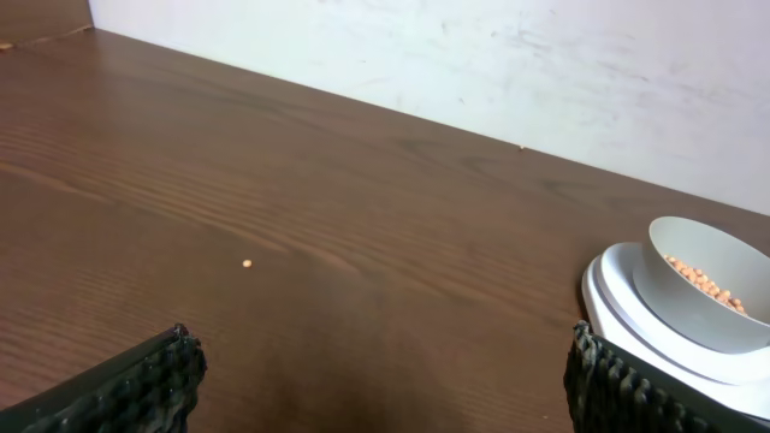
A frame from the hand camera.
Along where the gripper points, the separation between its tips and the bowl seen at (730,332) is 5.2 inches.
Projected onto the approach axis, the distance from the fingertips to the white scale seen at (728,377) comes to 5.1 inches.
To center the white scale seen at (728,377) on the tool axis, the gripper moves 9.7 inches to the right and 6.1 inches down.
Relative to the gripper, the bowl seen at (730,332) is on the right.
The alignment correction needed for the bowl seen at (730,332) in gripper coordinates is 9.2 inches to the right and 4.5 inches down.
